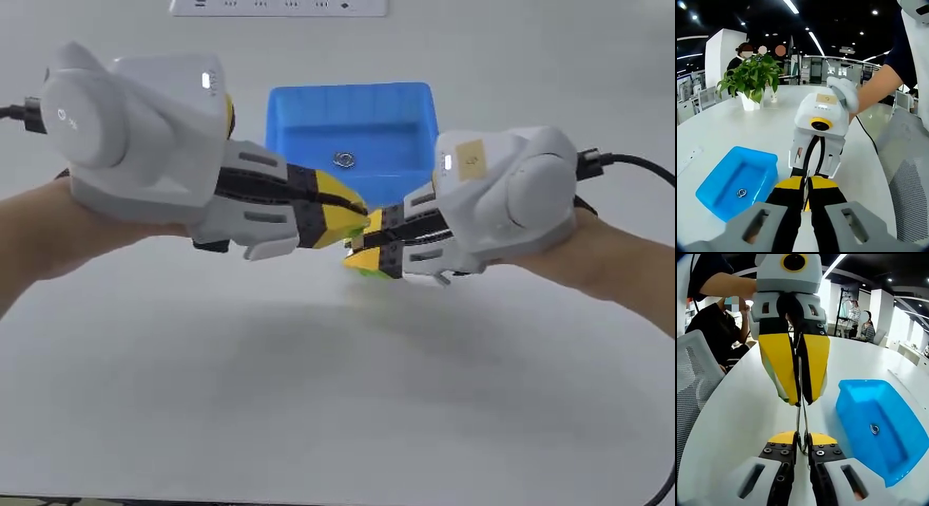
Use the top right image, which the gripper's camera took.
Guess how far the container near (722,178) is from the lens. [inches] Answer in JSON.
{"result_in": 6.9}
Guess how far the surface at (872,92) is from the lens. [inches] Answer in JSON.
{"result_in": 8.2}
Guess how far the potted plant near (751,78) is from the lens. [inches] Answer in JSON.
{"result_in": 18.5}
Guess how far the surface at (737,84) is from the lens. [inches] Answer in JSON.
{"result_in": 18.0}
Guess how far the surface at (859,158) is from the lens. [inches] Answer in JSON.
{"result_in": 10.8}
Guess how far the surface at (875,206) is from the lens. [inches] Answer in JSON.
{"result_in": 5.6}
